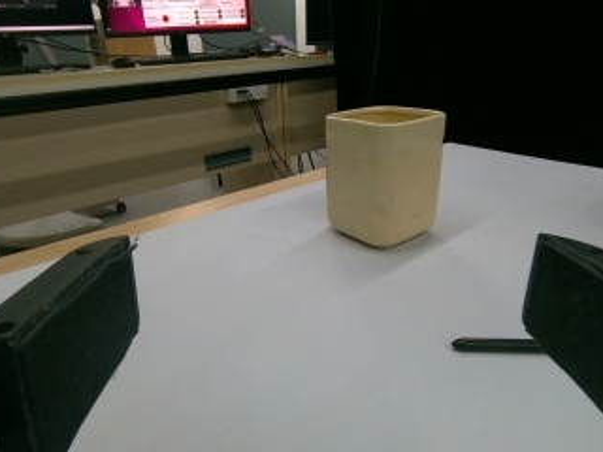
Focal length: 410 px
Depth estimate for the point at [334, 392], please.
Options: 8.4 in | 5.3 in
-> 8.4 in
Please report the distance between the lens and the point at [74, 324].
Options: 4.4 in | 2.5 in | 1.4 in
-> 2.5 in
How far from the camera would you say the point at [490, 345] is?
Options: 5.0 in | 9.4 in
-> 9.4 in
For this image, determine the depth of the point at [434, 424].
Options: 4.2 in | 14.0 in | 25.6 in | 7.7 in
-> 7.7 in
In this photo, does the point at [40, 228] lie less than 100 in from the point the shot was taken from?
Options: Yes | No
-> Yes
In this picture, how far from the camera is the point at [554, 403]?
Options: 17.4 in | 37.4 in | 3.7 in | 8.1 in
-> 8.1 in
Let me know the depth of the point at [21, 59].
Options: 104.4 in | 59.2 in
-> 59.2 in
